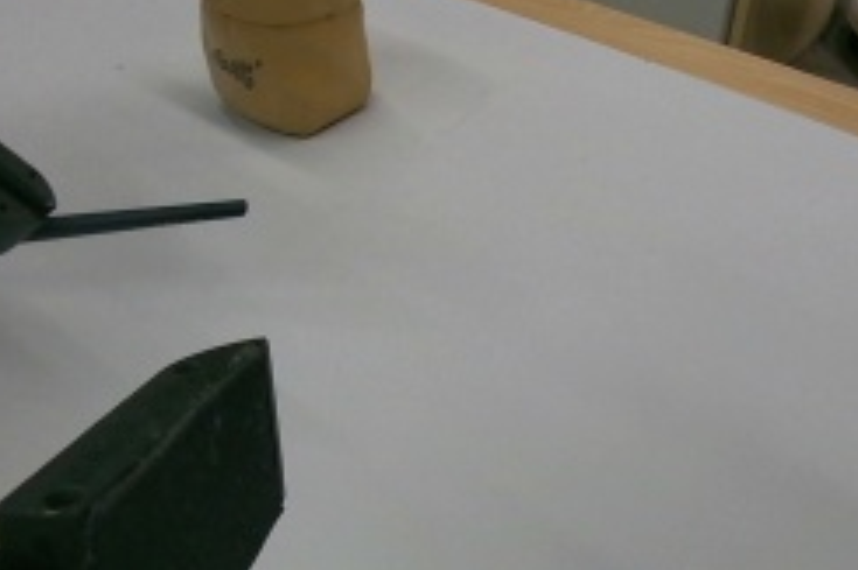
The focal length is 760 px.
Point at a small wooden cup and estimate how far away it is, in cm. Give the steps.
Position in the image: (281, 5)
Edges: (203, 41), (363, 20)
Size in the image = √((363 - 203)² + (41 - 20)²) = 161 px
True size ≈ 7.6 cm
Depth = focal length × true size / size in the image = 760 × 7.6 / 161 = 35.9 cm
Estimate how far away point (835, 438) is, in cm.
25.6
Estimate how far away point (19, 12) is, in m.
0.478
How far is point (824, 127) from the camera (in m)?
0.404
